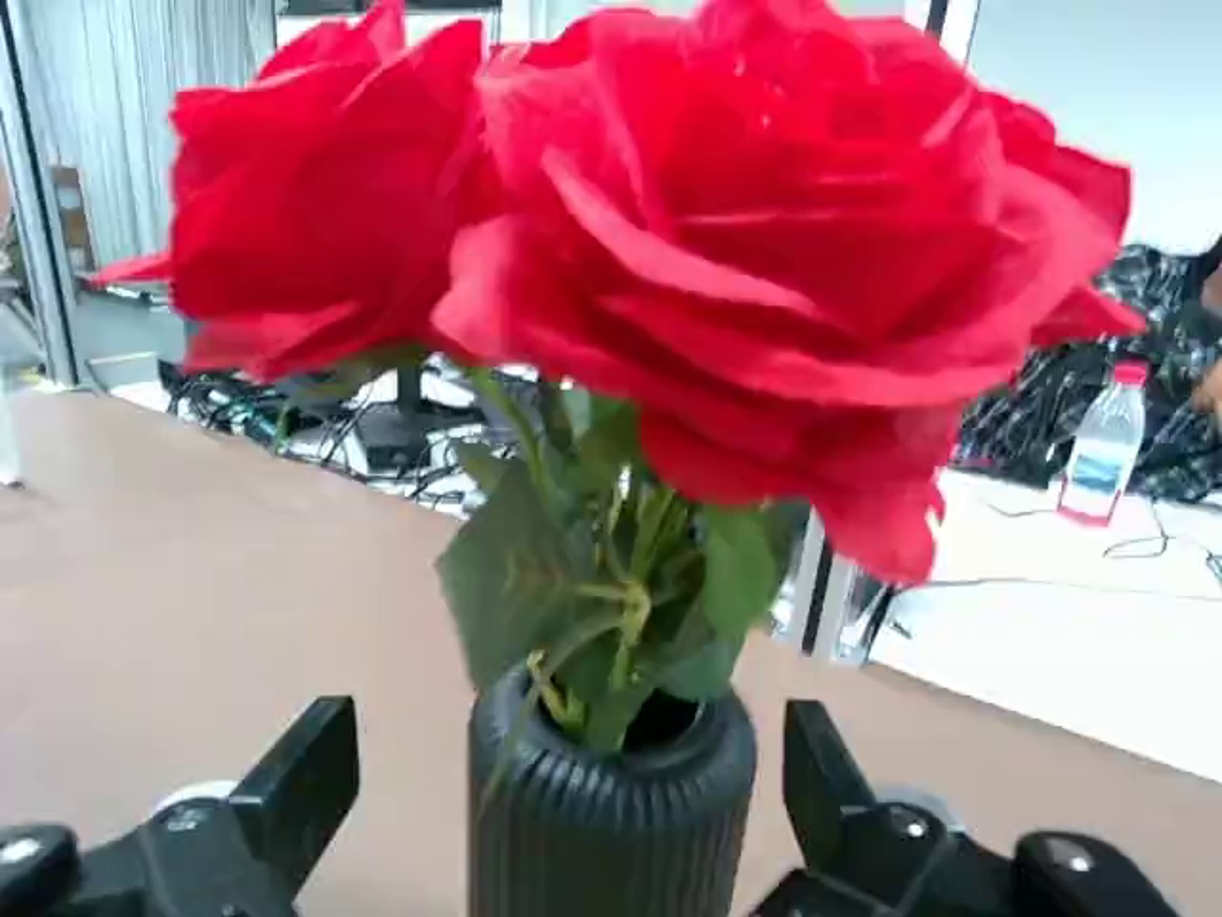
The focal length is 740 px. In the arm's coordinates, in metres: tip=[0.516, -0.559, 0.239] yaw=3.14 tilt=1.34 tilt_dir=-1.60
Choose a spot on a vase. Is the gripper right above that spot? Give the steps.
Vase: pixel (583, 831)
Going straight down, the gripper lands at: (575, 709)
Error right in the image ≈ 0.004 m
Error up in the image ≈ 0.014 m, ignoring height (the point only appears below the landing spot because of the viewpoint)
Image right, in the arm's axes = (cos(yaw), sin(yaw)) = (cos(3.14), sin(3.14)) = (-1.000, 0.002)
Image up, in the arm's axes = (-sin(yaw), cos(yaw)) = (-0.002, -1.000)
Move = error right × image right + error up × image up = 0.004 × (-1.000, 0.002) + 0.014 × (-0.002, -1.000) = (-0.004, -0.014) m
Goal = tip + move = (0.516, -0.559) + (-0.004, -0.014) = (0.512, -0.573) m
Distance to move = √((-0.004)² + (-0.014)²) = 0.015 m
Lined up (within 0.02 m)? 0.015 < 0.02, so yes
